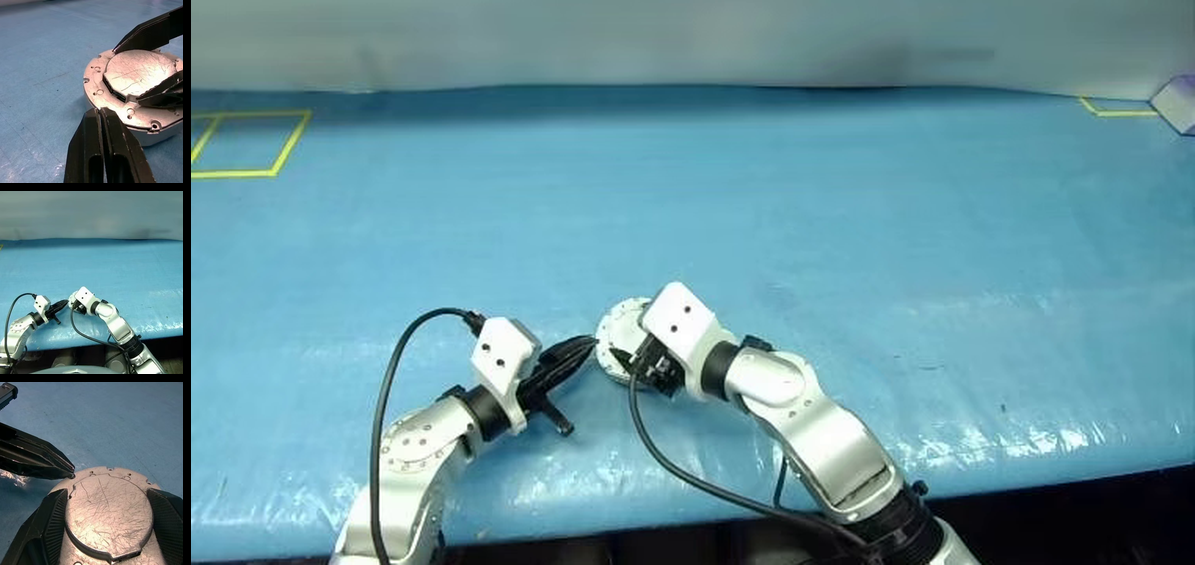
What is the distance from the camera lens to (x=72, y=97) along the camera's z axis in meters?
0.166

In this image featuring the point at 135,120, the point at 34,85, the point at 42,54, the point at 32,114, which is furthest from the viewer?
the point at 42,54

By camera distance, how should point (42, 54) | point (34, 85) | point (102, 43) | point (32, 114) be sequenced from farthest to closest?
point (102, 43), point (42, 54), point (34, 85), point (32, 114)

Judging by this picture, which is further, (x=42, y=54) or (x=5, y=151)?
(x=42, y=54)

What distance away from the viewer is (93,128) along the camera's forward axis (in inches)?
2.90

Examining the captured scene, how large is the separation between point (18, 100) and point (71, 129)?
0.069m

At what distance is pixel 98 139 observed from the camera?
6.7cm

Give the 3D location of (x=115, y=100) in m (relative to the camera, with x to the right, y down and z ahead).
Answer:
(0.018, 0.007, 0.114)

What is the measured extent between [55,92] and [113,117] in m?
0.103

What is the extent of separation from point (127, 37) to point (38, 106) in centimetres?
11.0

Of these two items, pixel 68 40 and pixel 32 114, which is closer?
pixel 32 114

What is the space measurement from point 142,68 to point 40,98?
0.354ft

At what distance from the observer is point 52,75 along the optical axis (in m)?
0.195

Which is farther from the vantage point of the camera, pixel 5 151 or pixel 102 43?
pixel 102 43

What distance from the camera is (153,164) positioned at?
11.7 centimetres

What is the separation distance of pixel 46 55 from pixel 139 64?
0.155m

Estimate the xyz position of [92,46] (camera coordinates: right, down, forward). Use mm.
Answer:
(2, -78, 266)

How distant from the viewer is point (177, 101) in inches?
4.19

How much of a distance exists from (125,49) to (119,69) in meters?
0.028

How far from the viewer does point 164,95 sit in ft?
0.334

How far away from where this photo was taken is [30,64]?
0.213 m

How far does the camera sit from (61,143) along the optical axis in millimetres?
125

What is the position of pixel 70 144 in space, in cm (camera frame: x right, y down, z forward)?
(-1.0, 2.5, 6.9)
